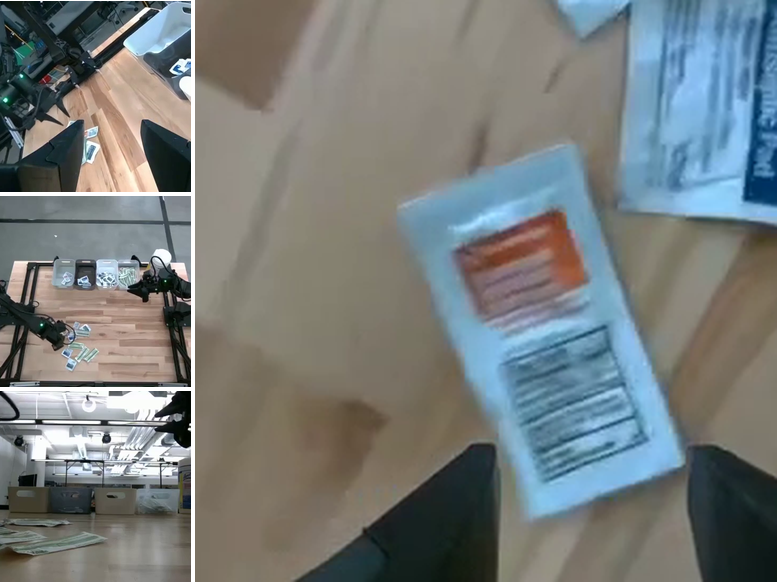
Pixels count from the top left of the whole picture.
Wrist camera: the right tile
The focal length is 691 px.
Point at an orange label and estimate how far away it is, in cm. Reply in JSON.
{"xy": [523, 266], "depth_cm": 13.4}
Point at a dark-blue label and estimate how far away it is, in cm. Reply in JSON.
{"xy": [769, 98], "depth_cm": 13.0}
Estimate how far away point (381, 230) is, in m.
0.131
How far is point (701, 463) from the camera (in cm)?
9.7
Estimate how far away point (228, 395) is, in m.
0.135
